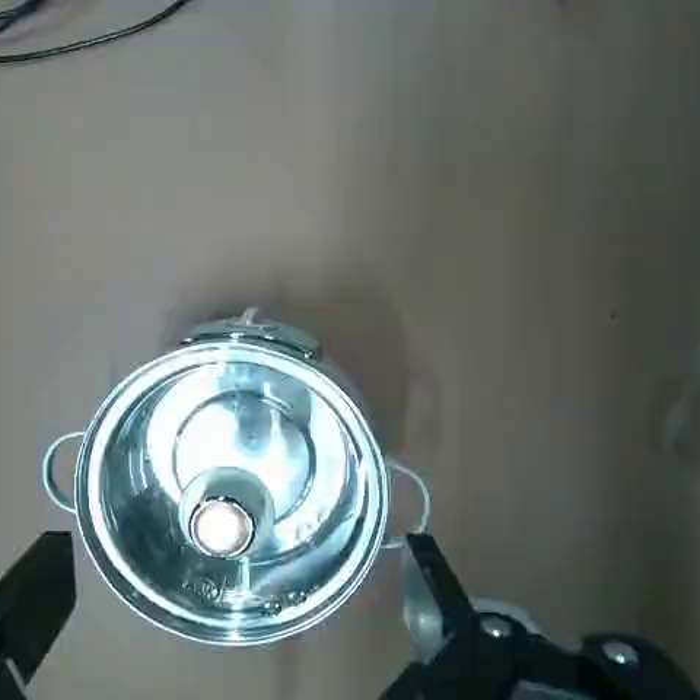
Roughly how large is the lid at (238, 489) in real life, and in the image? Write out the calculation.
Actual span ≈ 23.4 cm
Edges: (95, 562), (368, 425)
Span in the image = √((368 - 95)² + (562 - 425)²) = 305 px
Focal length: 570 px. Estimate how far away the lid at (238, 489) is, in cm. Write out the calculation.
Distance = focal length × actual span / span in the image = 570 × 23.4 / 305 = 43.7 cm
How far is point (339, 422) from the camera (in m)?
0.434
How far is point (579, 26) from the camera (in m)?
0.507
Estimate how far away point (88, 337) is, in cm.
55.9
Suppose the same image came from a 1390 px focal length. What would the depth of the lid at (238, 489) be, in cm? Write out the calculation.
Distance = focal length × actual span / span in the image = 1390 × 23.4 / 305 = 106.6 cm
